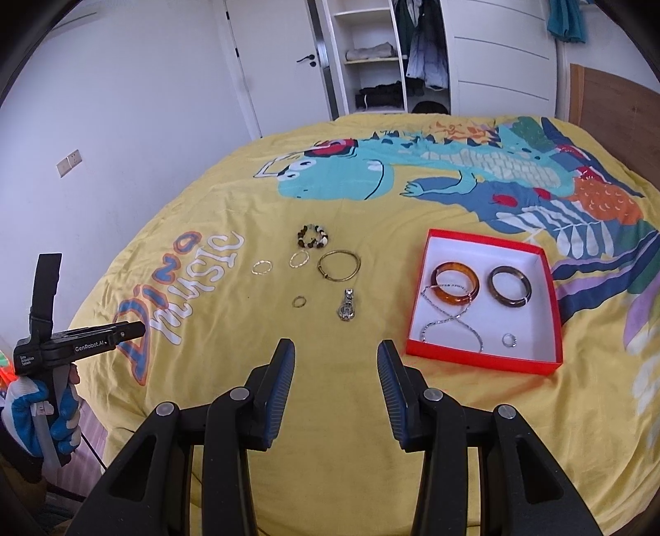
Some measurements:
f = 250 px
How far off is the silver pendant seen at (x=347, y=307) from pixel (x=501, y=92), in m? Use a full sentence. Between pixel (x=501, y=92) and the silver pendant seen at (x=347, y=307), the distance is 1.618 m.
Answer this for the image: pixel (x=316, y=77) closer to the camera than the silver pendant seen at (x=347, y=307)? nope
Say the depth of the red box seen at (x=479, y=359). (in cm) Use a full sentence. The distance between the lens and the red box seen at (x=479, y=359) is 24.5 cm.
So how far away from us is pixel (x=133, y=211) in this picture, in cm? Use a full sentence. The distance from the camera to pixel (x=133, y=211) is 120.3 cm.
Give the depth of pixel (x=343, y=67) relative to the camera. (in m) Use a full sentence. From the lens, pixel (x=343, y=67) is about 1.164 m away.
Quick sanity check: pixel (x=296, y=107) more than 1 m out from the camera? yep
